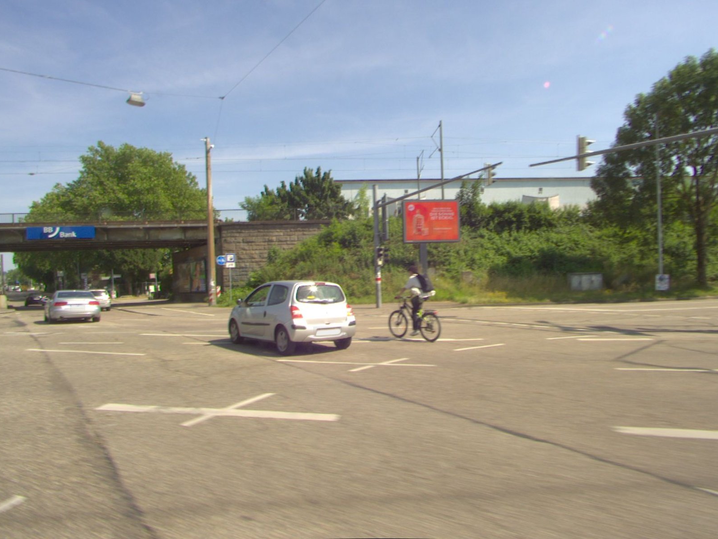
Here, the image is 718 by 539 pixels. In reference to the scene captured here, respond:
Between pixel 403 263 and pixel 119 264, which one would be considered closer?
pixel 403 263

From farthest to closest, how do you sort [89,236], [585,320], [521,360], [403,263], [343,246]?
[89,236], [343,246], [403,263], [585,320], [521,360]

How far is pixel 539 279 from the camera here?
27.5 m

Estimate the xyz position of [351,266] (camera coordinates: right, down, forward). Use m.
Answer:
(-0.47, -0.21, 30.10)

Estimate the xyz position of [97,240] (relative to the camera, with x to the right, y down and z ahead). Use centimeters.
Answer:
(-2248, -233, 3902)

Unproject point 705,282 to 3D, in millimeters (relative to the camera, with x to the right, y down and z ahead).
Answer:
(20571, 751, 25255)

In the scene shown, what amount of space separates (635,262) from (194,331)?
30.9 metres

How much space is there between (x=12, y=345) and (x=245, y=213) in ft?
90.2

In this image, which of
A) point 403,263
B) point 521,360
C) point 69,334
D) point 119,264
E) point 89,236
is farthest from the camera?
point 119,264

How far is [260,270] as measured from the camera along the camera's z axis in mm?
35004

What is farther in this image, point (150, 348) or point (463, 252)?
point (463, 252)

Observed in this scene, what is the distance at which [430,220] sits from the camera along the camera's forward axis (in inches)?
1168

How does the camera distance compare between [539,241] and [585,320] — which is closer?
[585,320]

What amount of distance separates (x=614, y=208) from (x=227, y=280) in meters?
29.1

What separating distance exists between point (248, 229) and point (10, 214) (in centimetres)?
1831

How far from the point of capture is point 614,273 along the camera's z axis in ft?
93.4

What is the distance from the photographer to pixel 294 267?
32506 mm

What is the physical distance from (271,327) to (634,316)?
13069 mm

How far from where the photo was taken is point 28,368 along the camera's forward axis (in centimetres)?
746

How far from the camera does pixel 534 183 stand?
2542 inches

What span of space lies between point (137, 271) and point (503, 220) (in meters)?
51.0

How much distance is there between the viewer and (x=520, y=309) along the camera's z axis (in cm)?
1921

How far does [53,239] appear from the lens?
37108 millimetres
